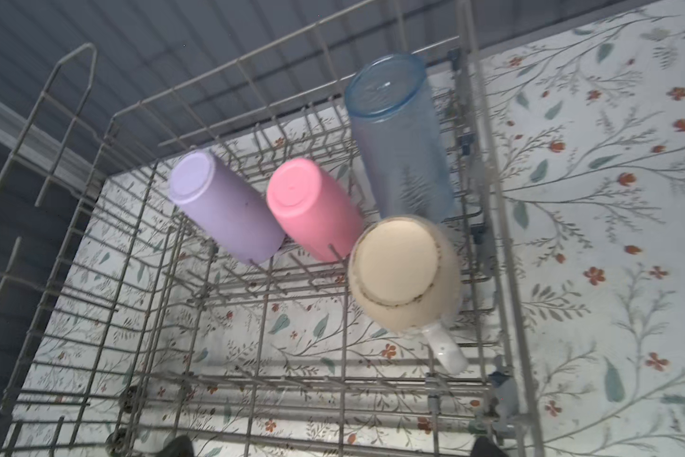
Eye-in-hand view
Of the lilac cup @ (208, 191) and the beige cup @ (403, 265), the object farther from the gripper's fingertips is the lilac cup.
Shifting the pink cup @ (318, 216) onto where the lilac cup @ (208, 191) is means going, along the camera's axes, 112 millimetres left, 27 millimetres up and 19 millimetres forward.
